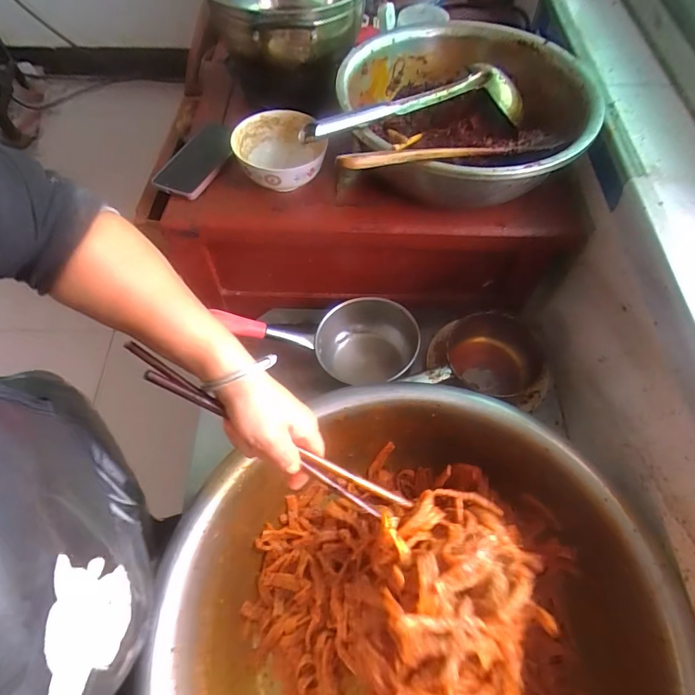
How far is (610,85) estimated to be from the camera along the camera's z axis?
61.7 cm

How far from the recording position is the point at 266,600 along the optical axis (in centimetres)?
59.5

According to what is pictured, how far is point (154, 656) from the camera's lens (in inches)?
17.02

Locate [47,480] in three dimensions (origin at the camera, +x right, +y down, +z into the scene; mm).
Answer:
(-178, 79, 264)

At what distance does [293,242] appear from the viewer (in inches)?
25.32

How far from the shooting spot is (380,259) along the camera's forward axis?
0.688 meters

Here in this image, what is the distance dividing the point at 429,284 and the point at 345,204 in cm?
20.0

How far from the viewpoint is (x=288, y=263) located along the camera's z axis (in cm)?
69.6

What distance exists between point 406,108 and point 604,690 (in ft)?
2.387

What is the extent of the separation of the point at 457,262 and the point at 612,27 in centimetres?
46.2

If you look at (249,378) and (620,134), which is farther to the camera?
(620,134)

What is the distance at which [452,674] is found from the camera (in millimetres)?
383

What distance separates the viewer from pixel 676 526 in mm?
484

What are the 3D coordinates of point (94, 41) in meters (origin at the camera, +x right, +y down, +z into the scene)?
(-1.050, -1.270, 1.853)

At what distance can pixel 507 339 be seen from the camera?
74.5 centimetres

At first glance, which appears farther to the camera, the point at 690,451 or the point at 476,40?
the point at 476,40

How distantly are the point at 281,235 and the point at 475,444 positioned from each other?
39.6 centimetres

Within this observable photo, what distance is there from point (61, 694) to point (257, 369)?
24.0 cm

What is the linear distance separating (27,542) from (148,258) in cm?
22.7

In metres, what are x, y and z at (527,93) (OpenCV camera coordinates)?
(0.273, -0.386, 0.680)

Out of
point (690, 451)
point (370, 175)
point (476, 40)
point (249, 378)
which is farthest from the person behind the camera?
point (476, 40)

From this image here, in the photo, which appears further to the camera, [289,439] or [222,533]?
[222,533]

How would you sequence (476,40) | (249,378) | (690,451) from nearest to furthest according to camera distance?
(249,378) → (690,451) → (476,40)
